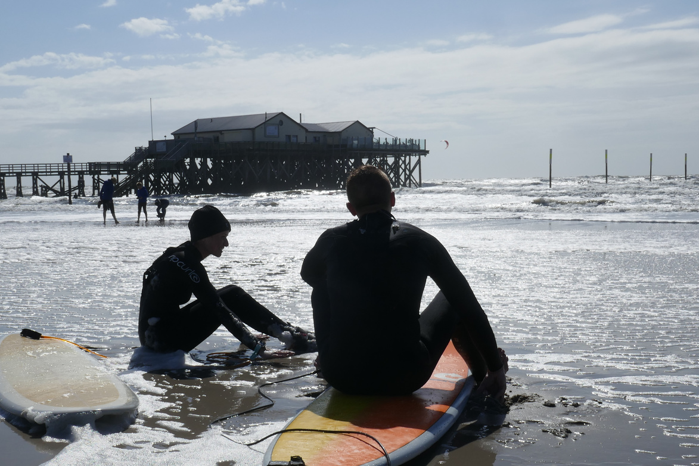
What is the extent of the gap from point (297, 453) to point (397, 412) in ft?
2.19

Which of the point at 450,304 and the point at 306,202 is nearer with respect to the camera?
the point at 450,304

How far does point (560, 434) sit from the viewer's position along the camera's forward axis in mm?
3444

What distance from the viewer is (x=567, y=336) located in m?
5.62

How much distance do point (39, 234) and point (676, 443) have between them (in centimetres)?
1646

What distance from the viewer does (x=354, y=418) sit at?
10.3 ft

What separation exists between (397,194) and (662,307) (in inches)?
1442

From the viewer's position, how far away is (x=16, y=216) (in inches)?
1115

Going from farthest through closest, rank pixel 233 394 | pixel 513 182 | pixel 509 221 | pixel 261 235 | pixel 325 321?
pixel 513 182 > pixel 509 221 > pixel 261 235 > pixel 233 394 > pixel 325 321

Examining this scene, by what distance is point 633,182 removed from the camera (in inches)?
2636

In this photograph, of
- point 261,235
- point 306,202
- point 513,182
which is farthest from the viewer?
point 513,182

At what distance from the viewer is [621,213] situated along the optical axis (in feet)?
82.8

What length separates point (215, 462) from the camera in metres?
3.07

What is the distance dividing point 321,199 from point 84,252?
1029 inches

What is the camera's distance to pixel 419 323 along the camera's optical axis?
3423 millimetres

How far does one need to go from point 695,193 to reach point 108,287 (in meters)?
33.5

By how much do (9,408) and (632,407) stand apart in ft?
10.5

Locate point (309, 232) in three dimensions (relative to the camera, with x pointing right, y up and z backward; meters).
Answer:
(-0.99, 0.02, -18.01)

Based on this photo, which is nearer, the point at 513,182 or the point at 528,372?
the point at 528,372

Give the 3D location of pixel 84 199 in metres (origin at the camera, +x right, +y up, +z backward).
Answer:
(-16.80, 2.10, -45.63)

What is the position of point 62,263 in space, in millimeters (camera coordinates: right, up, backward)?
(-4220, -449, -10524)

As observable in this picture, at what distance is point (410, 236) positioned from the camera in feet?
10.7

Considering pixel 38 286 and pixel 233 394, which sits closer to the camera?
pixel 233 394
